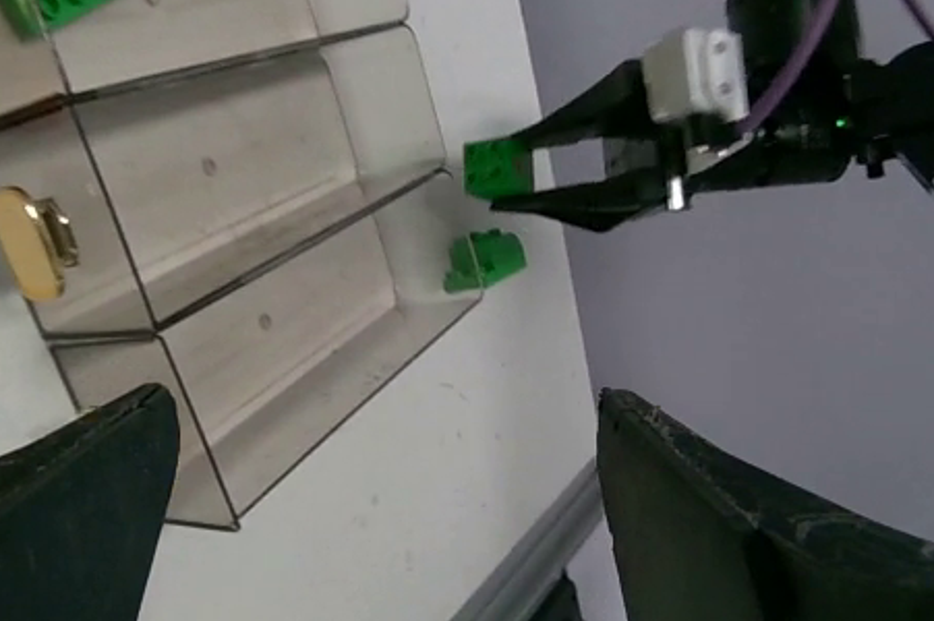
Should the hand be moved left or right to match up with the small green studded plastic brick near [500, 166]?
right
